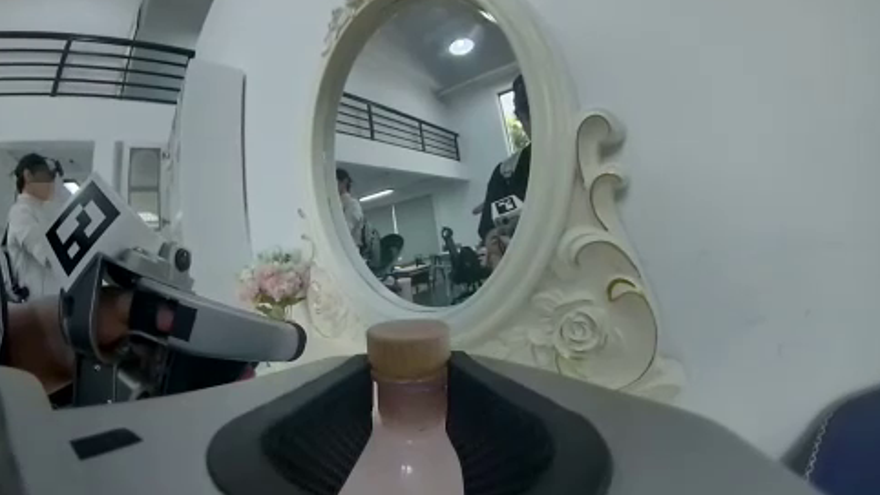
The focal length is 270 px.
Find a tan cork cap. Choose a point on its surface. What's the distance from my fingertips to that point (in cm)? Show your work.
Where the fingertips would meet: at (390, 348), depth ≈ 10.7 cm
Tan cork cap: at (409, 349), depth ≈ 9.5 cm
Ahead = object depth - fingertip depth = 9.5 - 10.7 = -1.2 cm
Right of the fingertips ≈ 0.8 cm
Down from the fingertips ≈ -0.5 cm
Straight-line distance = sqrt(ahead^2 + right^2 + down^2) = sqrt((-1.2)^2 + 0.8^2 + (-0.5)^2) = 1.5 cm
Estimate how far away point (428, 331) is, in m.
0.099
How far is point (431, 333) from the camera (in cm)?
9.8
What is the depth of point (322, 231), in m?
0.566
